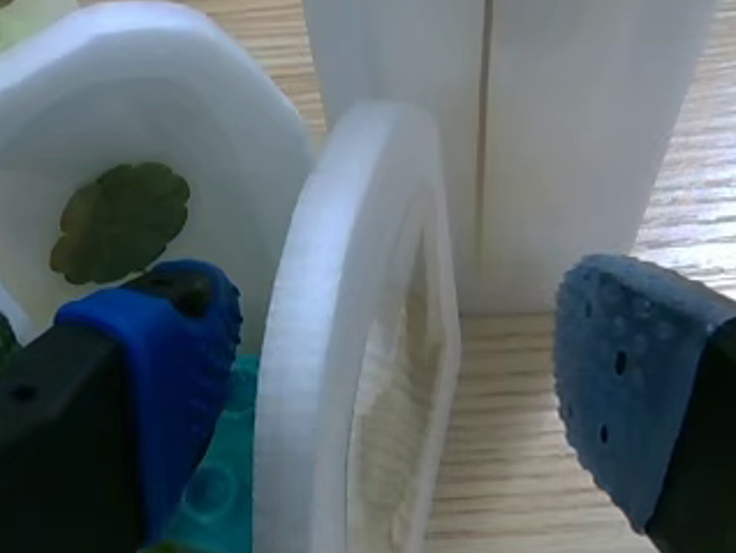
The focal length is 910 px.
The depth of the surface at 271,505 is 0.095 m.
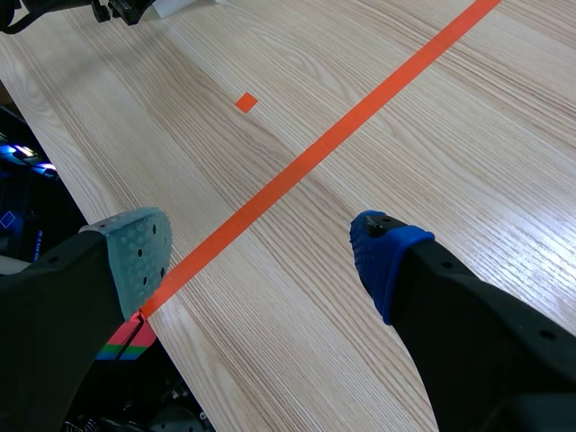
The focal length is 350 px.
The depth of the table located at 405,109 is 0.333 m.
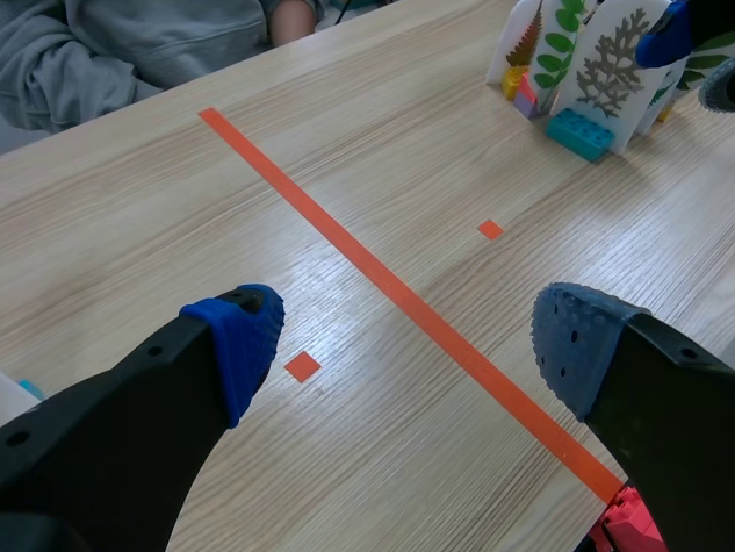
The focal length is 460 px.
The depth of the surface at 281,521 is 0.285 m.
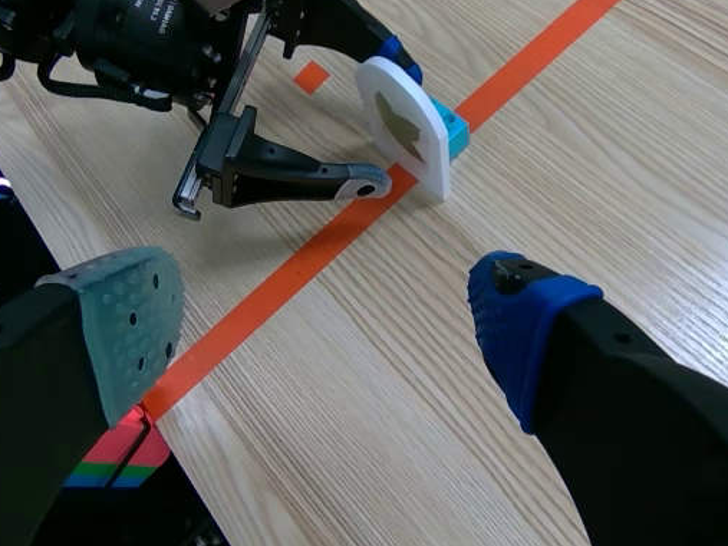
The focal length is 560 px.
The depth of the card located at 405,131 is 0.288 m.
